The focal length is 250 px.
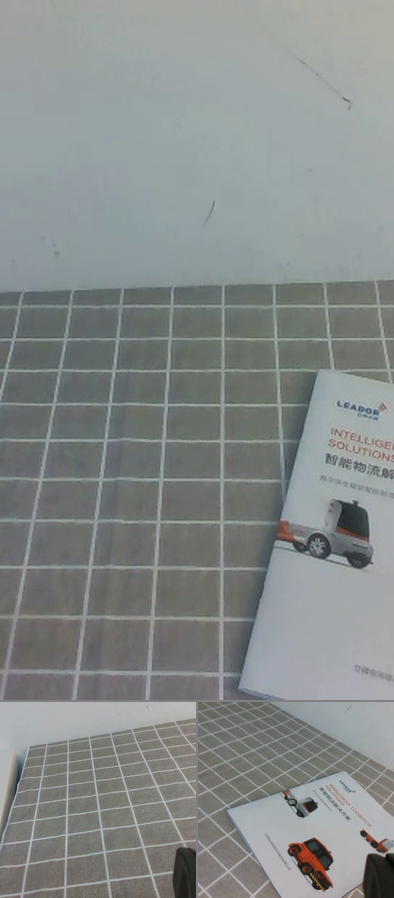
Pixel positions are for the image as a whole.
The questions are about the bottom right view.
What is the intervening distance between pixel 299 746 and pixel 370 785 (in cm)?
19.3

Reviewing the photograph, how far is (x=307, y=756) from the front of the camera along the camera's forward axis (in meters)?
0.59

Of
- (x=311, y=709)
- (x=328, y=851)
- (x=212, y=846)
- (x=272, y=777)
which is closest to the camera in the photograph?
(x=212, y=846)

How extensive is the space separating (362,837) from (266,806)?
0.18 m

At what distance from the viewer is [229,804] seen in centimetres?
41.9

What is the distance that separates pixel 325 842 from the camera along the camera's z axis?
0.41m

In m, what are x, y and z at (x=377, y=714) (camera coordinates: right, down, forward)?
(0.190, -0.200, 0.602)

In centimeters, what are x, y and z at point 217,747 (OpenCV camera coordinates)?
(-16.4, -11.0, 51.6)

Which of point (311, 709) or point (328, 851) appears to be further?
point (311, 709)

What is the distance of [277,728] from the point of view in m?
0.65

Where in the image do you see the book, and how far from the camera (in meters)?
(319, 833), 0.423 meters

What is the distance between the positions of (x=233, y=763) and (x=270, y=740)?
0.14 meters

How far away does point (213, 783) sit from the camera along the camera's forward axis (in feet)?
1.45

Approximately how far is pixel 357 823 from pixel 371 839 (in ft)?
0.13

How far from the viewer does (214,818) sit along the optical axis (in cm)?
38.8

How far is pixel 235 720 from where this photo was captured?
61.7 centimetres

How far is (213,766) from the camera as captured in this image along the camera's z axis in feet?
1.55

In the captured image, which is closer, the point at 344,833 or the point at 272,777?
the point at 344,833
